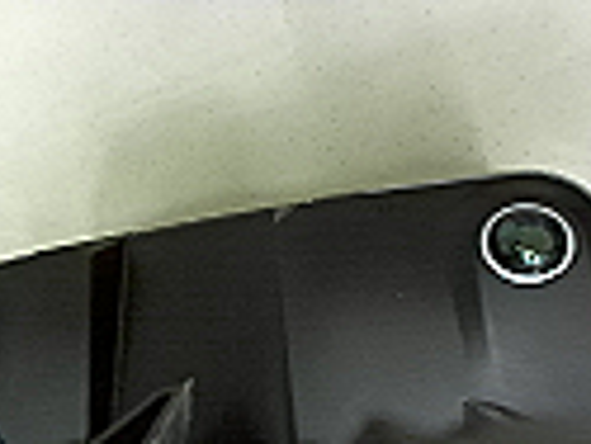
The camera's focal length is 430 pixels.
Check whether the distance from the camera to the point at column 153, row 144 is below 60 in.
A) Yes
B) No
Answer: A
Now find how far the point at column 522, row 196 is from the point at column 579, row 403.
A) 2 in
B) 5 in
C) 4 in
D) 3 in
Answer: B
What's the distance to the point at column 579, row 403 from the camera position?
A) 11 in
B) 6 in
C) 4 in
D) 19 in
Answer: A
